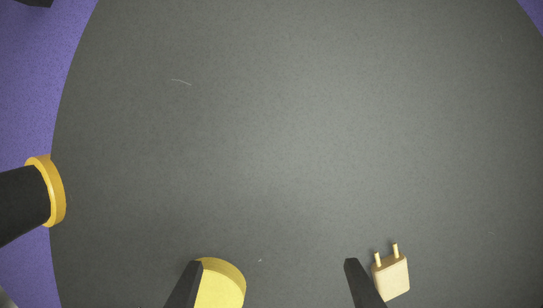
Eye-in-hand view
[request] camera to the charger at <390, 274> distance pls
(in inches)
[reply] 6.6 inches
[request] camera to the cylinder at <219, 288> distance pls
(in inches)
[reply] 6.7 inches
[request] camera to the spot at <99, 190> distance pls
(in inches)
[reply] 7.3 inches
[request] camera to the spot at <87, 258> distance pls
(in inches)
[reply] 7.9 inches
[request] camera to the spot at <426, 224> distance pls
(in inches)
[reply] 7.1 inches
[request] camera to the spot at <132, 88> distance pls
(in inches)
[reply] 6.7 inches
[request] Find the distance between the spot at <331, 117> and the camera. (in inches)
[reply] 6.7 inches
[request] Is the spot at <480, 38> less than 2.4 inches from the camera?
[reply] nope
